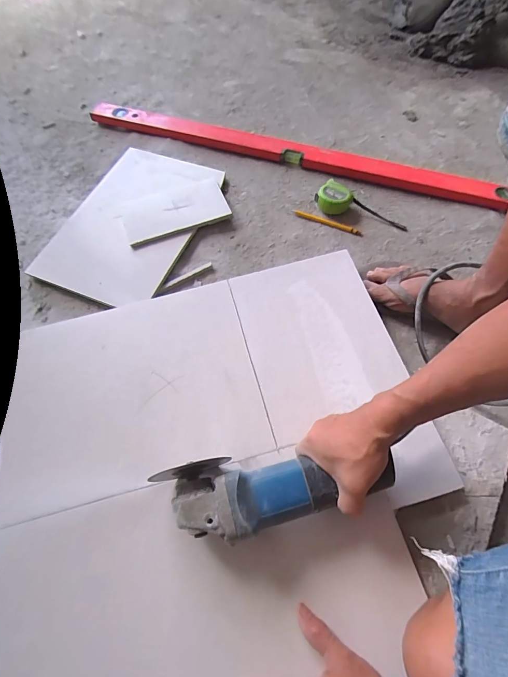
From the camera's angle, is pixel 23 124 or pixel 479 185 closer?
pixel 479 185

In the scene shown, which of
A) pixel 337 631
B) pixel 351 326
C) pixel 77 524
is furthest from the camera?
pixel 351 326

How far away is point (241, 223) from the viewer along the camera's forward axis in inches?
26.71

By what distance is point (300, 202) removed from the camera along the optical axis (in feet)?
2.266

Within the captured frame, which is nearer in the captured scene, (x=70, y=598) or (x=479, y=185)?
(x=70, y=598)

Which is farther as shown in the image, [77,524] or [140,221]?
[140,221]

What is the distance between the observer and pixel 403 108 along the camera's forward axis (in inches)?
31.43

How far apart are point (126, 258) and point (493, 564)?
25.59 inches

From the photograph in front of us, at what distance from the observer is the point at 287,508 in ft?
1.233

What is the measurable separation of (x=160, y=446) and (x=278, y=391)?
183 mm

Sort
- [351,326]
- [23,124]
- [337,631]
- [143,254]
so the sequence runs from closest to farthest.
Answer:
1. [337,631]
2. [351,326]
3. [143,254]
4. [23,124]

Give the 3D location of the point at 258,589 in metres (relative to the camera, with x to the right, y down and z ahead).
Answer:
(0.005, 0.303, 0.415)

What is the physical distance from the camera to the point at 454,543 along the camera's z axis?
42.5cm

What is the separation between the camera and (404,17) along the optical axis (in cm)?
93.1

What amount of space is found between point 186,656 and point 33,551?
220 mm

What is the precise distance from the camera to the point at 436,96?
2.701ft

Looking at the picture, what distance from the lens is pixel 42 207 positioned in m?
0.701

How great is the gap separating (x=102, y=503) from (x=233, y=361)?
9.99 inches

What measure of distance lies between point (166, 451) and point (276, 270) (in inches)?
13.08

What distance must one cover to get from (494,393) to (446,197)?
52.3cm

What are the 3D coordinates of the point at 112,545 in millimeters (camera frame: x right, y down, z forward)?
(-179, 261, 432)

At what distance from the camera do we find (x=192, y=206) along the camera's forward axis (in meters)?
0.670

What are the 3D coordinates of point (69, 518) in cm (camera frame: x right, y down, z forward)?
(-23.6, 23.0, 43.7)
